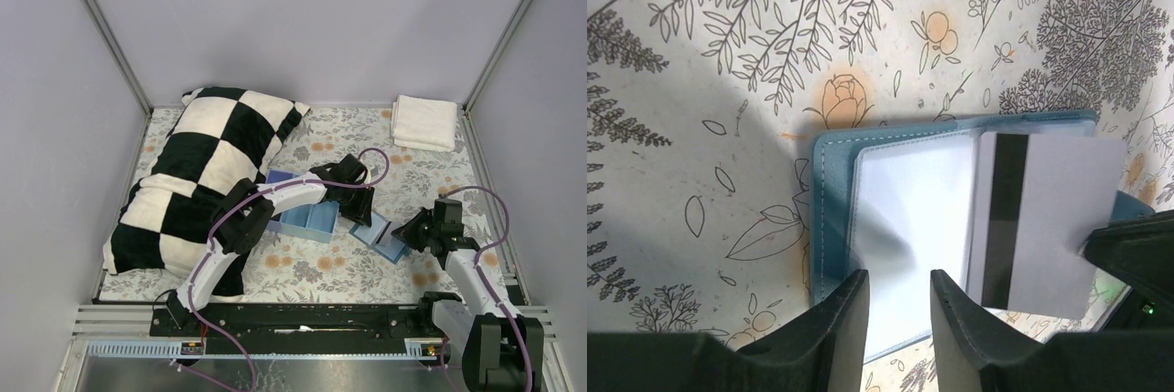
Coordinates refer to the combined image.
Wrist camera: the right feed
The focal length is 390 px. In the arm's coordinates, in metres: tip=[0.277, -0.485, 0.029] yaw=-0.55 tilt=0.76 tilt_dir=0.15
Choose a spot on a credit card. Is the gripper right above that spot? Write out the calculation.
Credit card: pixel (1055, 219)
Where the gripper would land: (884, 261)
Error right in the picture ≈ 0.068 m
Error up in the picture ≈ 0.011 m
Picture right, in the arm's axes = (cos(yaw), sin(yaw)) = (cos(-0.55), sin(-0.55)) = (0.853, -0.523)
Picture up, in the arm's axes = (-sin(yaw), cos(yaw)) = (0.523, 0.853)
Move = error right × picture right + error up × picture up = 0.068 × (0.853, -0.523) + 0.011 × (0.523, 0.853) = (0.064, -0.026) m
Goal = tip + move = (0.277, -0.485) + (0.064, -0.026) = (0.341, -0.511) m
Length of the move = √(0.064² + (-0.026)²) = 0.069 m
Lined up (within 0.02 m)? 0.069 ≥ 0.02, so no
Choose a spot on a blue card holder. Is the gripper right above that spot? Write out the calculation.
Blue card holder: pixel (832, 210)
Where the gripper would land: (884, 261)
Error right in the picture ≈ -0.021 m
Error up in the picture ≈ 0.026 m
Picture right, in the arm's axes = (cos(yaw), sin(yaw)) = (cos(-0.55), sin(-0.55)) = (0.853, -0.523)
Picture up, in the arm's axes = (-sin(yaw), cos(yaw)) = (0.523, 0.853)
Move = error right × picture right + error up × picture up = -0.021 × (0.853, -0.523) + 0.026 × (0.523, 0.853) = (-0.004, 0.033) m
Goal = tip + move = (0.277, -0.485) + (-0.004, 0.033) = (0.273, -0.452) m
Length of the move = √((-0.004)² + 0.033²) = 0.033 m
Lined up (within 0.02 m)? 0.033 ≥ 0.02, so no
